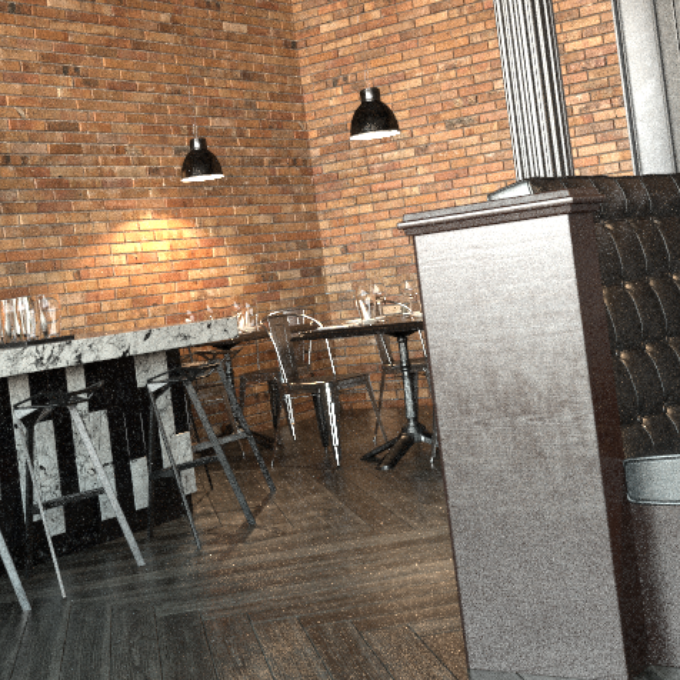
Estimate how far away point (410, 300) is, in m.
6.981
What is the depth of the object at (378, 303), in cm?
683.7
